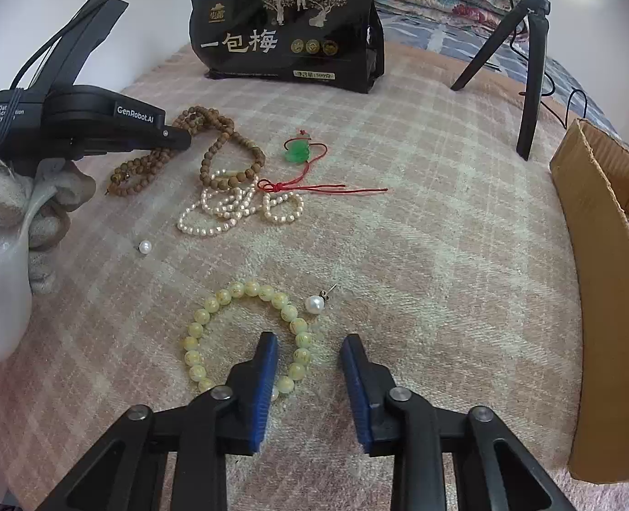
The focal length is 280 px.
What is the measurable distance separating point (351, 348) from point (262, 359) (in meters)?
0.04

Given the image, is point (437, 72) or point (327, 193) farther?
point (437, 72)

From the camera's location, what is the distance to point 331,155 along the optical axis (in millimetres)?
190

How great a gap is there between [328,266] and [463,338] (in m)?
0.08

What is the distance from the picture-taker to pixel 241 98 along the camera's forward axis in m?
0.25

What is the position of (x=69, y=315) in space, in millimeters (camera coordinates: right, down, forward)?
(-167, 39, 134)

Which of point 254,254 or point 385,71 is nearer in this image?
point 254,254

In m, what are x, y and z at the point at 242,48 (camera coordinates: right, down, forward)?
(-0.082, -0.247, 0.259)

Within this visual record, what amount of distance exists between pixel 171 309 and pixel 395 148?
183mm

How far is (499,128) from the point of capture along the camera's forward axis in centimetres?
22.0

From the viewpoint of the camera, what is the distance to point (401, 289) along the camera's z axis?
5.23 inches

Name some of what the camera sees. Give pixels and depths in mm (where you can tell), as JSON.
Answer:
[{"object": "green jade pendant", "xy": [297, 153], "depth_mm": 190}, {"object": "white glove", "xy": [2, 219]}, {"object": "pearl strands", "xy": [230, 207]}]

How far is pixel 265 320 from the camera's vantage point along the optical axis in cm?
12.8

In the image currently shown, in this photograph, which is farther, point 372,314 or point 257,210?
point 257,210

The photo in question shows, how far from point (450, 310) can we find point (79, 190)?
0.22 metres

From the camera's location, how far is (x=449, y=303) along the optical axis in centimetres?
12.7

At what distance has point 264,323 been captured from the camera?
0.13 m

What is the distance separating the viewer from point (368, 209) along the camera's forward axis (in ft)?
0.53
